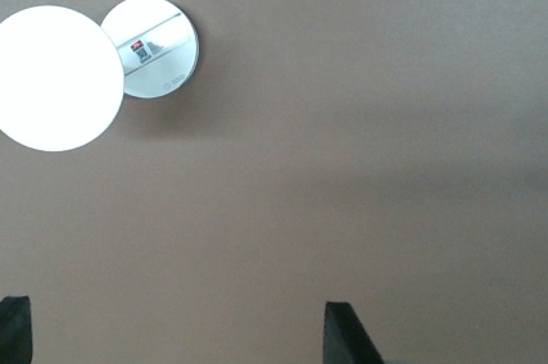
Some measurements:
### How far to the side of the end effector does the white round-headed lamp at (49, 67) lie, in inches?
Left 4.7 inches.

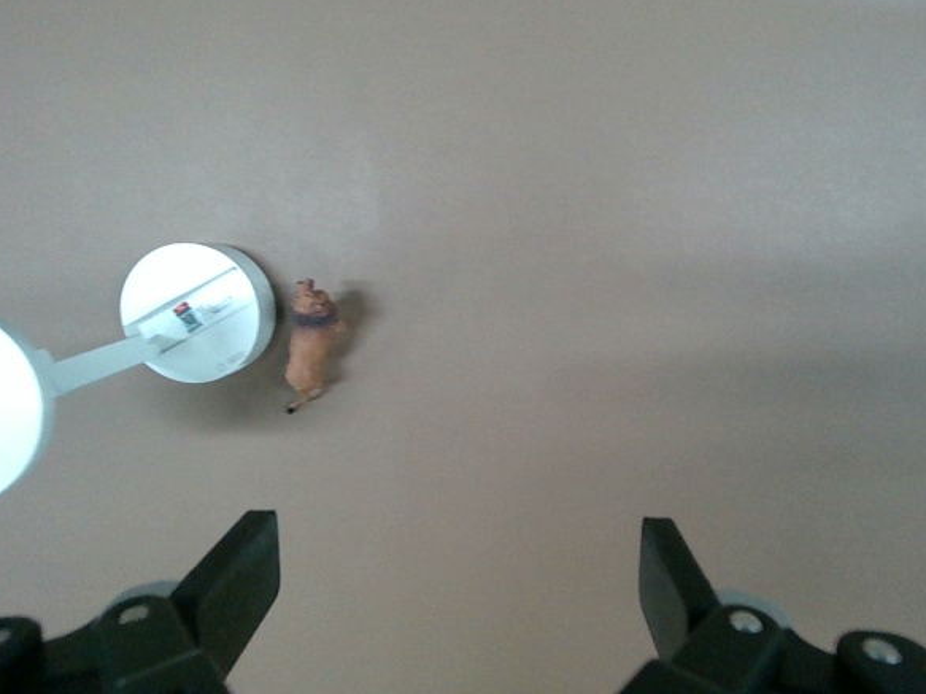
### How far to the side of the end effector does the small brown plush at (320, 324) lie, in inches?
Left 5.1 inches.

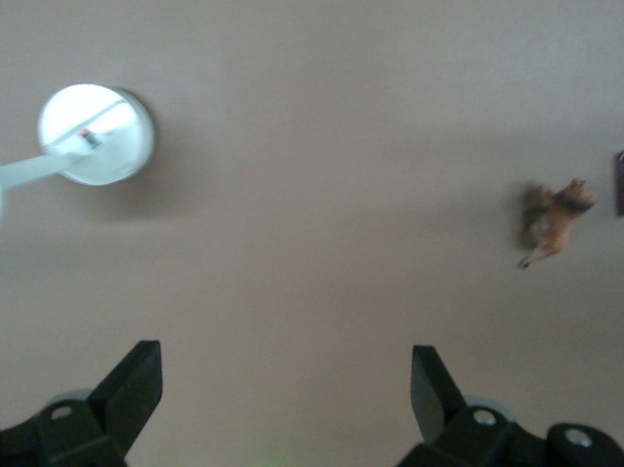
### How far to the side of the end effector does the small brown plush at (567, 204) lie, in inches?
Right 11.9 inches.

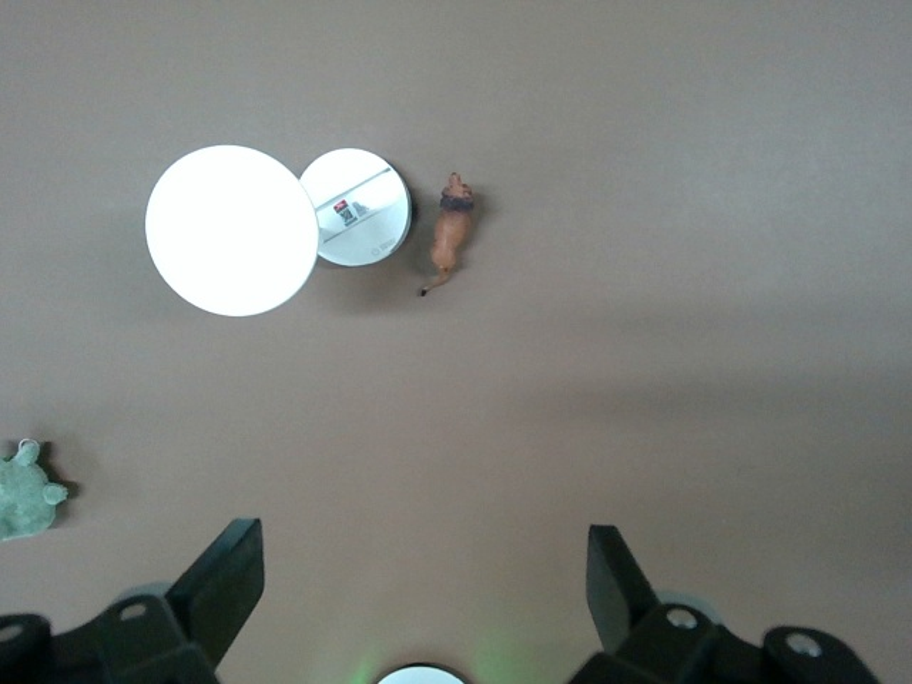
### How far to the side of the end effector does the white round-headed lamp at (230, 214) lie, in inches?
Left 5.9 inches.

